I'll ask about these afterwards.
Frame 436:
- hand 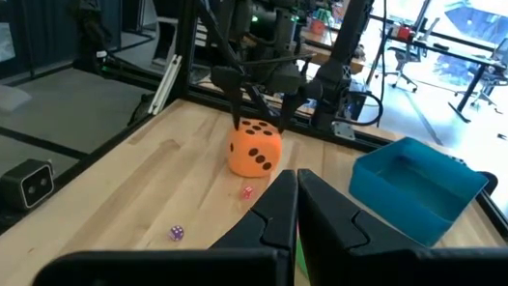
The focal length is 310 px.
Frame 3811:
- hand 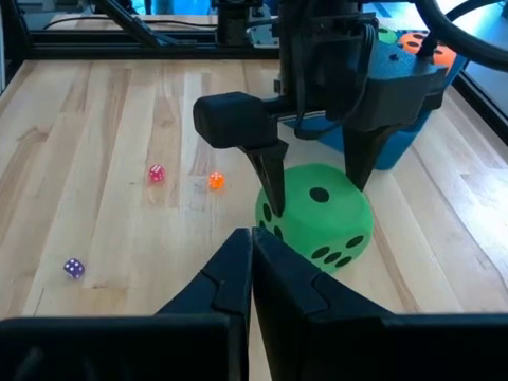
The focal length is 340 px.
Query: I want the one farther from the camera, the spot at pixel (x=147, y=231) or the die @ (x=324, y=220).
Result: spot at pixel (x=147, y=231)
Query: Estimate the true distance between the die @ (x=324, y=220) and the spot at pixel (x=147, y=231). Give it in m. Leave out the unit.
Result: 0.18
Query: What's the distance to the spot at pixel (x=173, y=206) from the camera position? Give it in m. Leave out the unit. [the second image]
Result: 0.38
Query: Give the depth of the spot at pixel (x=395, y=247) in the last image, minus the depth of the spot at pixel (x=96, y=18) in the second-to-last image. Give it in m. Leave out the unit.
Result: -0.37
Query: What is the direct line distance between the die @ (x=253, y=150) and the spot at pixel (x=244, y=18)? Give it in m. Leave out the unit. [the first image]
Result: 0.21
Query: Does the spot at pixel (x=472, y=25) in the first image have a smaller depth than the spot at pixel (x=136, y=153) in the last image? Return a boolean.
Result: false
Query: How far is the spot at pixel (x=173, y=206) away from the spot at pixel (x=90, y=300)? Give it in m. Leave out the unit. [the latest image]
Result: 0.13
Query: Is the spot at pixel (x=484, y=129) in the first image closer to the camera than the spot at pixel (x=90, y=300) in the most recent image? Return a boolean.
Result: false
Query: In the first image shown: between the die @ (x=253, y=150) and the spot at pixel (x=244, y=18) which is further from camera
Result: die @ (x=253, y=150)
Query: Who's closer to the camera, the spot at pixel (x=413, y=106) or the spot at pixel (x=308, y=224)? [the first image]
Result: spot at pixel (x=308, y=224)
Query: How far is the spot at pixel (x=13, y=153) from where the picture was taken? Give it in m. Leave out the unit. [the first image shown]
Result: 1.78
